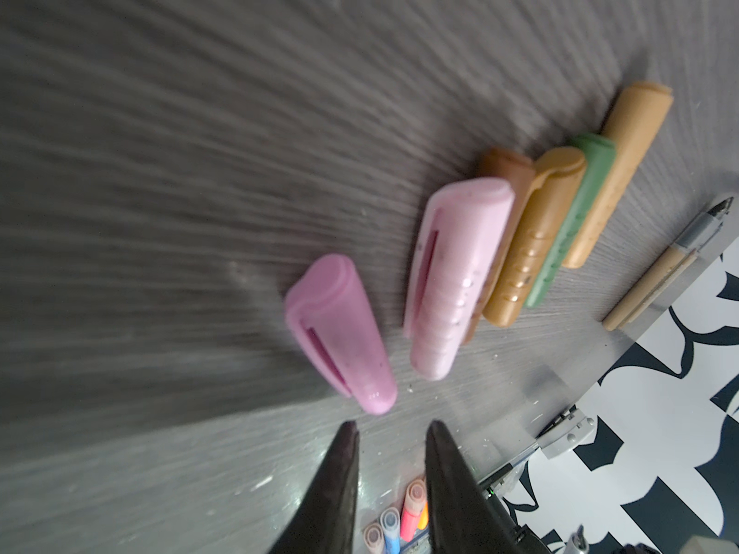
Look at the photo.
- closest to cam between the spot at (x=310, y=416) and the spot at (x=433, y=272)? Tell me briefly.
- The closer one is the spot at (x=433, y=272).
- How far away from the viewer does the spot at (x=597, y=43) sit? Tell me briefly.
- The spot at (x=597, y=43) sits about 6.7 cm away.
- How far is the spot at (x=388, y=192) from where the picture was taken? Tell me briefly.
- That's 6.4 cm.
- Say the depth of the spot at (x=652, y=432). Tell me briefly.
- Somewhere near 58.1 cm.
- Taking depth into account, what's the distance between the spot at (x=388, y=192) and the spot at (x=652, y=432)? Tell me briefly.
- It's about 81.5 cm.
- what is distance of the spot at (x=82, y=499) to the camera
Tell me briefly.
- Around 7.5 cm.
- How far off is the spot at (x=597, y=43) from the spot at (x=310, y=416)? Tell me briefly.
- About 12.4 cm apart.
